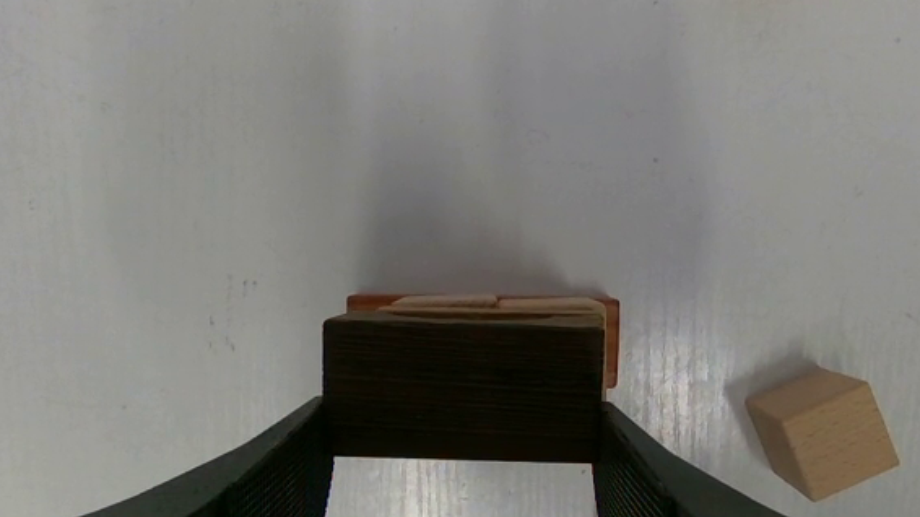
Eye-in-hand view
**Question:** Would you mind estimating how wide the tan cube at column 821, row 430 is?
**Answer:** 1.5 inches.

**Question:** Give the depth of the tan cube at column 821, row 430 relative to the camera.
**Answer:** 7.7 inches.

